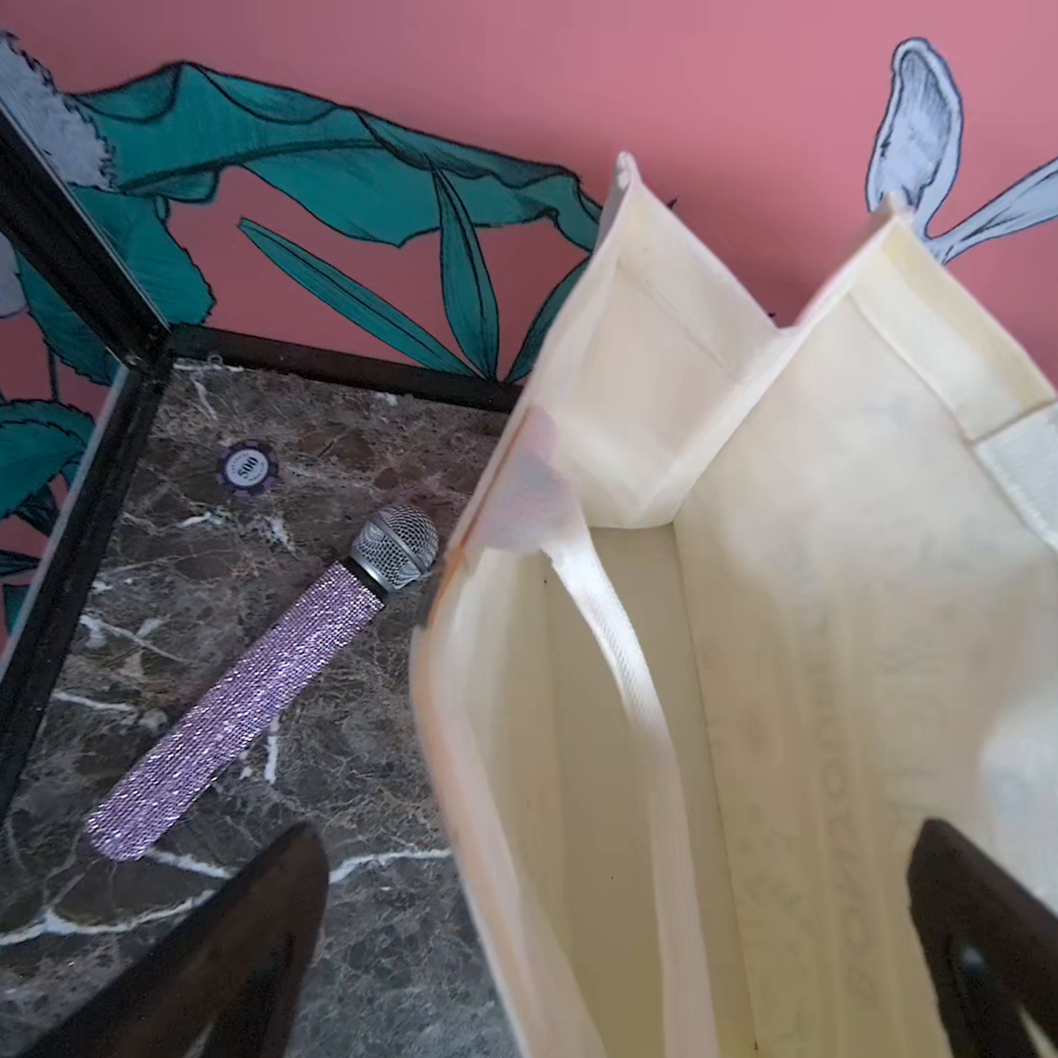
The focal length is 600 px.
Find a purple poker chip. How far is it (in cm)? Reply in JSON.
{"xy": [249, 467], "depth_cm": 42.8}
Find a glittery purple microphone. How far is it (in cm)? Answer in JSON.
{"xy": [396, 547], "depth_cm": 38.6}
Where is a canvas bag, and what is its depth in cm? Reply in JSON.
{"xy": [791, 506], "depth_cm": 27.4}
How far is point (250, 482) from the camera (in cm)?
42.6
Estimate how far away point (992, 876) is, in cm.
7.8
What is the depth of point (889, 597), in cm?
23.9
